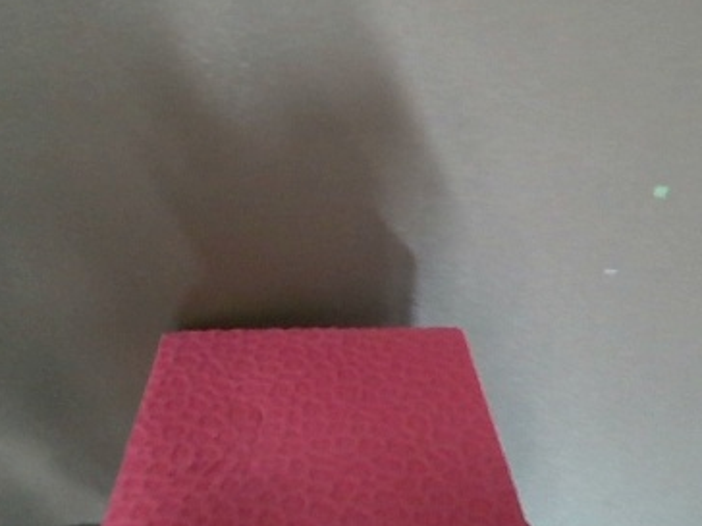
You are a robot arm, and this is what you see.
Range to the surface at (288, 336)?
About 152 mm.
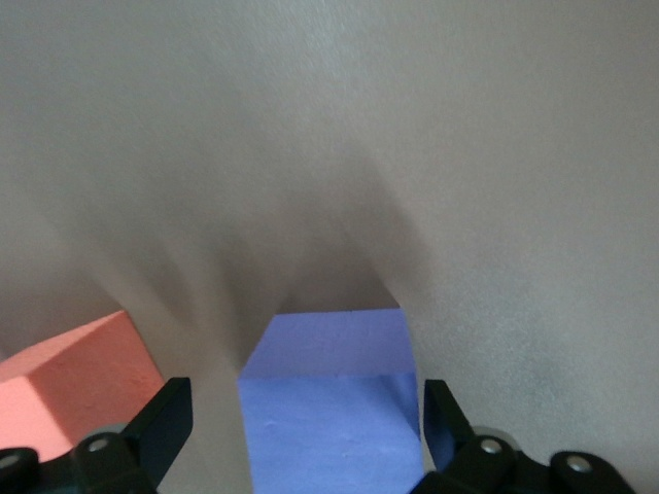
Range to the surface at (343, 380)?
About 129 mm.
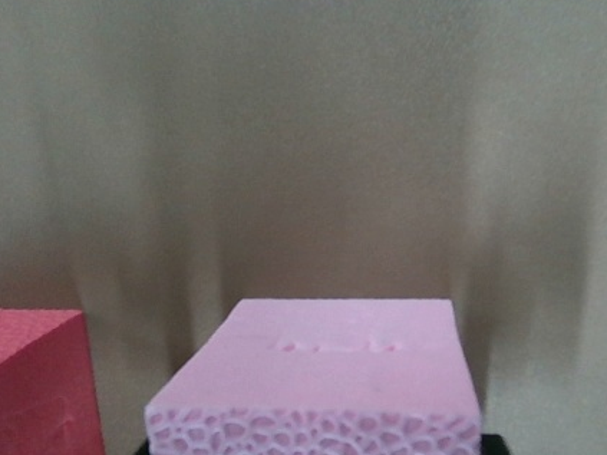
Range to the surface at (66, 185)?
About 163 mm.
